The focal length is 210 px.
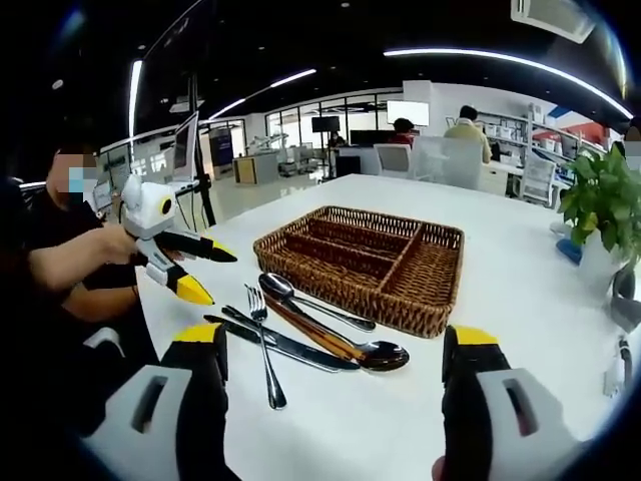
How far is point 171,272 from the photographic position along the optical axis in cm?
17.5

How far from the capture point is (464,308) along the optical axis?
0.269 m

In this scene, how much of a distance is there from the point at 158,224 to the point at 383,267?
0.338 metres

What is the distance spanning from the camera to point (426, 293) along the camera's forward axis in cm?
30.0

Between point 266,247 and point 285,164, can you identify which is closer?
point 266,247

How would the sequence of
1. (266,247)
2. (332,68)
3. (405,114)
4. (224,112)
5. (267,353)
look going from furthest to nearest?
1. (224,112)
2. (332,68)
3. (405,114)
4. (266,247)
5. (267,353)

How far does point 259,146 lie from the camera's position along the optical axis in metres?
5.121

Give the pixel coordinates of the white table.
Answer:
[521,271]

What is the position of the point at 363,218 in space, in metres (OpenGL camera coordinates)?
(0.075, 0.039, -0.513)

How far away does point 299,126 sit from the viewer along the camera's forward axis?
17.320ft

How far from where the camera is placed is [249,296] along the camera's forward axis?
12.94 inches

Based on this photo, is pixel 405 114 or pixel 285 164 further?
pixel 285 164

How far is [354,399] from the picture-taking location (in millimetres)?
168

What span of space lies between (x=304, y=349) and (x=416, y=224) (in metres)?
0.341

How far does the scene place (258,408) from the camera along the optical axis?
15.5 cm

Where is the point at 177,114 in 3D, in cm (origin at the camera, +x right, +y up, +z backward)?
(-414.6, 322.5, -385.7)

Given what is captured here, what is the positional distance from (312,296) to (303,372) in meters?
0.137

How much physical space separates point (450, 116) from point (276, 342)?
16.896ft
